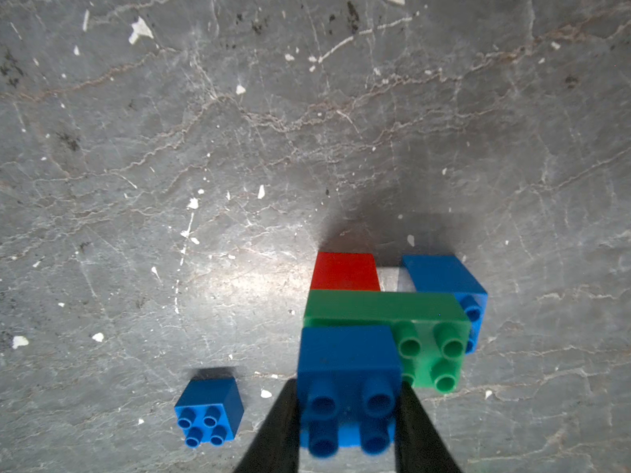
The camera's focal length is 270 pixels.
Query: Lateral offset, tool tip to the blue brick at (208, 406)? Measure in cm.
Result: left 9cm
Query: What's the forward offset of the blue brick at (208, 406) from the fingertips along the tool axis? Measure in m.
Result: 0.04m
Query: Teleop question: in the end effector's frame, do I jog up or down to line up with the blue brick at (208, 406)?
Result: down
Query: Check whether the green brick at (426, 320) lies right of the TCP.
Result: yep
